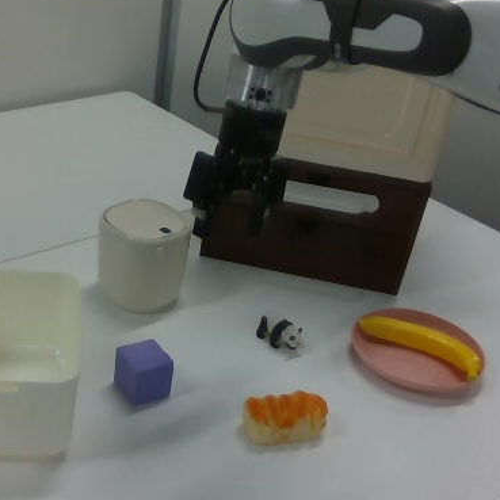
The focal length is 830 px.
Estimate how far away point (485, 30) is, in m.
0.68
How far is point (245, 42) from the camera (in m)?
0.82
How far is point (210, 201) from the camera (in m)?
0.99
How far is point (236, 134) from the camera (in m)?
0.97
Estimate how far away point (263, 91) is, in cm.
93.5
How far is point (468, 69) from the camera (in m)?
0.69
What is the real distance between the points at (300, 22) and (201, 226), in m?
0.30
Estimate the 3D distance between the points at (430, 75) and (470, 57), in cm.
3.6
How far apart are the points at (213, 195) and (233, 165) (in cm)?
4.3
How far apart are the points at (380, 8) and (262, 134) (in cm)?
26.3
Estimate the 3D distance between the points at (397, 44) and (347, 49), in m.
0.05
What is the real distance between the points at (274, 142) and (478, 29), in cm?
32.5
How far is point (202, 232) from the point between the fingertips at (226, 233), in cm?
5.0
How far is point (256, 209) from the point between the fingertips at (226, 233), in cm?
5.4
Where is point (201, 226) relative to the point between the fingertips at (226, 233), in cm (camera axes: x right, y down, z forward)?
-3.5, -0.5, -4.1
